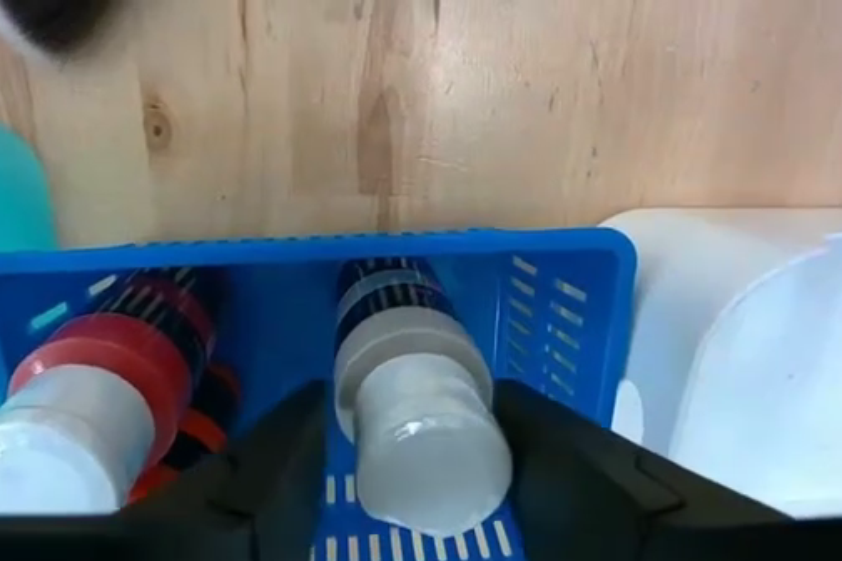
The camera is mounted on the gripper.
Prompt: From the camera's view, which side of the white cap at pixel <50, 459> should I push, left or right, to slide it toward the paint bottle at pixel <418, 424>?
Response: left

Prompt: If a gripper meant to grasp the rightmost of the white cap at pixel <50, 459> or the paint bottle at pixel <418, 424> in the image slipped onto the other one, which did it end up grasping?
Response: the white cap

